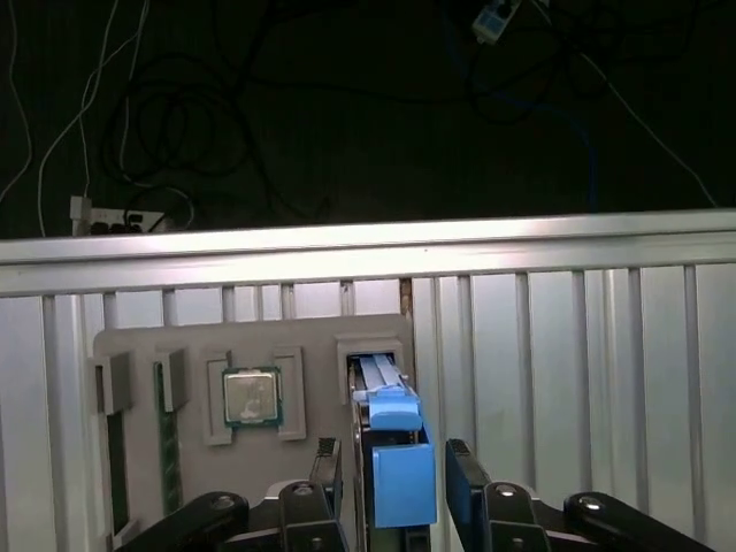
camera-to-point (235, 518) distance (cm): 9.9
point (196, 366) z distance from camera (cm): 29.2
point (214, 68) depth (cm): 111.9
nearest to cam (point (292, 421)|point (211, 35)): point (292, 421)
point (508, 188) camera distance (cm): 114.4
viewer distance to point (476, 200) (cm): 114.1
